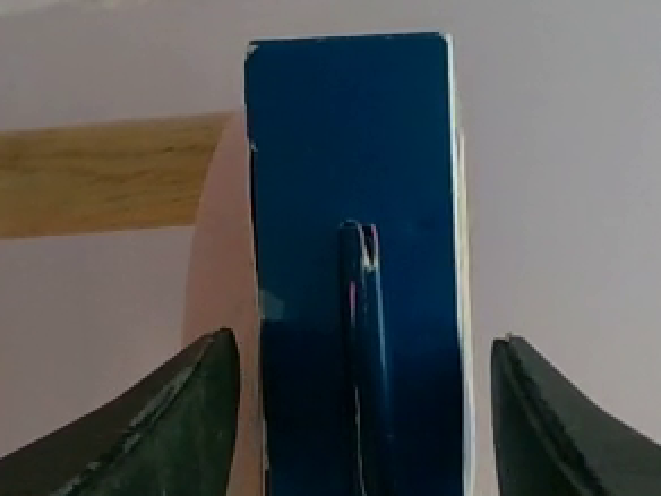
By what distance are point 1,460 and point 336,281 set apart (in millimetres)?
64

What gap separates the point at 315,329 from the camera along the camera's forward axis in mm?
147

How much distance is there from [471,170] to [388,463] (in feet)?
0.795

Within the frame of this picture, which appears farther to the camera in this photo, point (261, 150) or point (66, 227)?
point (66, 227)

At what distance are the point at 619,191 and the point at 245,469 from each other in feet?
0.826

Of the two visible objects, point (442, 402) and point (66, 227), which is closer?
point (442, 402)

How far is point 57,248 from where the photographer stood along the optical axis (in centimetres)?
38.8

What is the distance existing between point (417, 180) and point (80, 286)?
27.4 centimetres

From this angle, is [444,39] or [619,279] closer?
[444,39]

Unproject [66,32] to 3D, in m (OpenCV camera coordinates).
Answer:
(-0.113, -0.093, 0.394)

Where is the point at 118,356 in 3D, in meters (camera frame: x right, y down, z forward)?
(-0.090, 0.046, 0.390)

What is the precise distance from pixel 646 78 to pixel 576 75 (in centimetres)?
2.8

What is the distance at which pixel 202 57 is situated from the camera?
15.15 inches

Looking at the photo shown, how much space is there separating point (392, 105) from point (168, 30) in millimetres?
265

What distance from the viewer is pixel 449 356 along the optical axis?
0.144 m

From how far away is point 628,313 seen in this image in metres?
0.367

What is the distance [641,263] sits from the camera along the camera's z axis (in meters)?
0.363

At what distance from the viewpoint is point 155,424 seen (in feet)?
0.340

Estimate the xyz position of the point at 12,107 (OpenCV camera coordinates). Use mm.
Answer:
(-140, -62, 404)

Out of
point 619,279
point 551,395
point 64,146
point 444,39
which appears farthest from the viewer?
point 619,279

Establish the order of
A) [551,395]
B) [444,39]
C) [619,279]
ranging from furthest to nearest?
[619,279]
[444,39]
[551,395]

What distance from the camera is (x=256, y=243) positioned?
0.148 metres

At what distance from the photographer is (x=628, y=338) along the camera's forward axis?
0.368m
